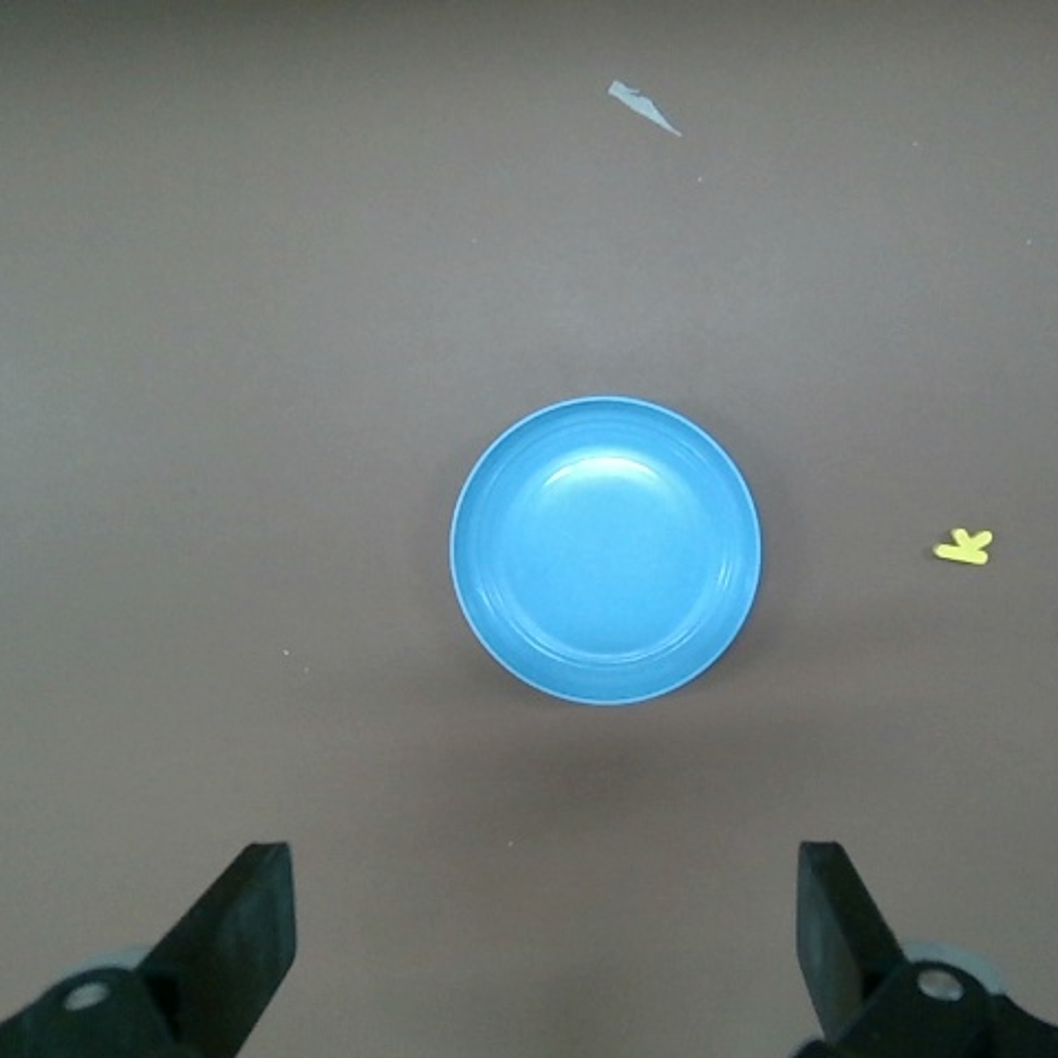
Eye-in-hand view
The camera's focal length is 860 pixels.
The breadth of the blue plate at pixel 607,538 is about 196 mm.
